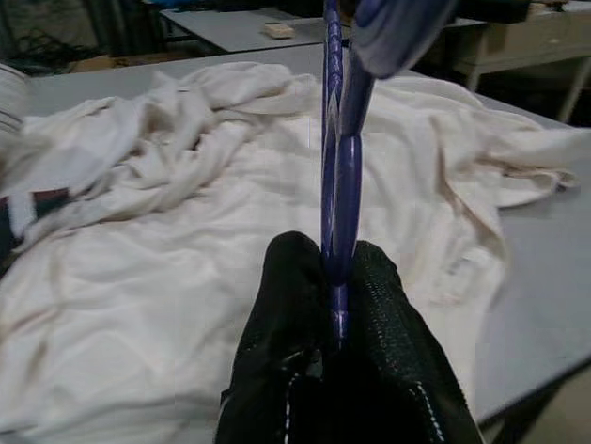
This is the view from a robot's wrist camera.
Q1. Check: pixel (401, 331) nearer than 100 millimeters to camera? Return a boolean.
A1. True

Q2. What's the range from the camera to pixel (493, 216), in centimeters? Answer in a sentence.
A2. Pixel (493, 216) has a depth from the camera of 26.0 centimeters.

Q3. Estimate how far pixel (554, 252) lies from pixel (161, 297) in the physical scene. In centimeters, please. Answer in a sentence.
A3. Pixel (554, 252) lies at a distance from pixel (161, 297) of about 25.0 centimeters.

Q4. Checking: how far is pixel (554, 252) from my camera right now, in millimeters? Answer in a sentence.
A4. The depth of pixel (554, 252) is 251 millimeters.

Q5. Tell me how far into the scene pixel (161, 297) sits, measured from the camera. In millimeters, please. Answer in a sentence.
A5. In this image, the depth of pixel (161, 297) is roughly 205 millimeters.

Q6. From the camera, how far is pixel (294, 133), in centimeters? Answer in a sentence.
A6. The z-distance from the camera to pixel (294, 133) is 34.5 centimeters.

